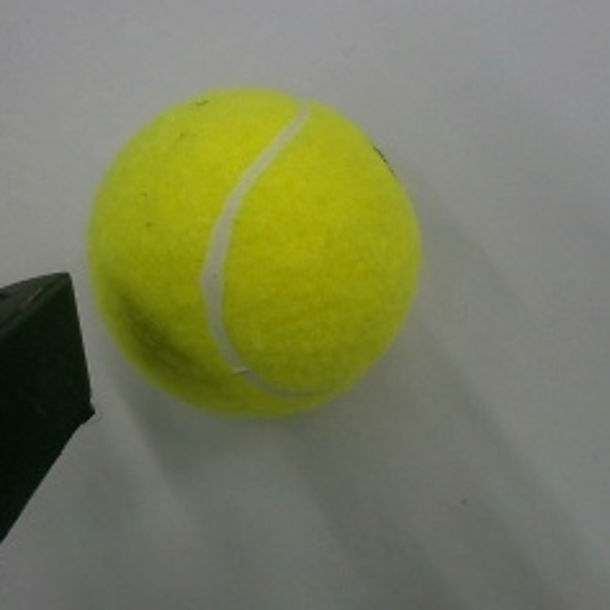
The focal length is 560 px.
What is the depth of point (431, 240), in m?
0.16
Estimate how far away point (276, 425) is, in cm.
13.8
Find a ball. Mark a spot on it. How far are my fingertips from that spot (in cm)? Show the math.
Where the fingertips would meet: at (365, 333), depth ≈ 11.2 cm
Ball: at (258, 250), depth ≈ 8.7 cm
Forward = object depth - fingertip depth = 8.7 - 11.2 = -2.5 cm
Right of the fingertips ≈ -1.8 cm
Down from the fingertips ≈ -1.4 cm
Straight-line distance = sqrt(forward^2 + right^2 + down^2) = sqrt((-2.5)^2 + (-1.8)^2 + (-1.4)^2) = 3.4 cm
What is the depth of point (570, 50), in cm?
18.1
